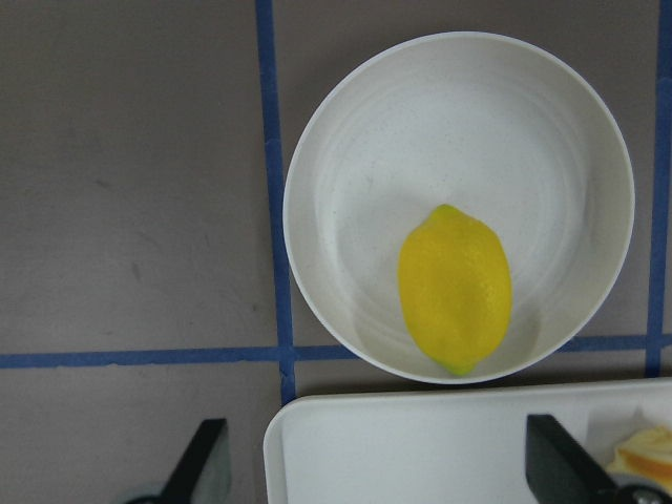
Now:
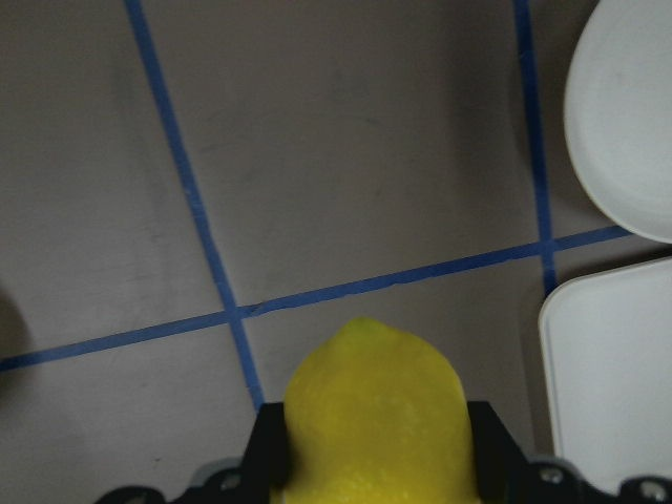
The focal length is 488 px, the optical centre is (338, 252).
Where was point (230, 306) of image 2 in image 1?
out of view
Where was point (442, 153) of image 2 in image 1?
[174, 231]
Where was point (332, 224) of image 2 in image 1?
[49, 284]
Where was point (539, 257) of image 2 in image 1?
[276, 364]
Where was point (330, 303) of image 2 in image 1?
[40, 371]
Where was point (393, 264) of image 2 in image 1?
[112, 340]
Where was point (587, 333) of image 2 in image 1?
[328, 464]
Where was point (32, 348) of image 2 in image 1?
out of view
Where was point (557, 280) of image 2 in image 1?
[295, 394]
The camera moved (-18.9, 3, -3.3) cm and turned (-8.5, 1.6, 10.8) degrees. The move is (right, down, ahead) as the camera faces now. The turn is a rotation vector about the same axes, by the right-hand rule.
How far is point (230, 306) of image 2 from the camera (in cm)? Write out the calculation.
Same point in image 1: out of view, so can't triangulate
Depth ≈ 35.9 cm
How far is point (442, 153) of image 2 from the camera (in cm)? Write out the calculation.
Same point in image 1: (174, 231)
Lens distortion: small
With the camera's turn undone = (174, 231) rotated by (8.5, -1.6, -10.8) degrees = (149, 191)
Disparity in x = 149 - 442 = -293 px
Pixels from centre = 149 - 338 = -189 px
Depth = (focal length × move right - pixels from centre × move ahead) / disparity = (488 × (-18.9) - (-189) × (-3.3)) / (-293) = (-9223.2 - 623.7) / (-293) = -9846.9 / (-293) = 33.6 cm
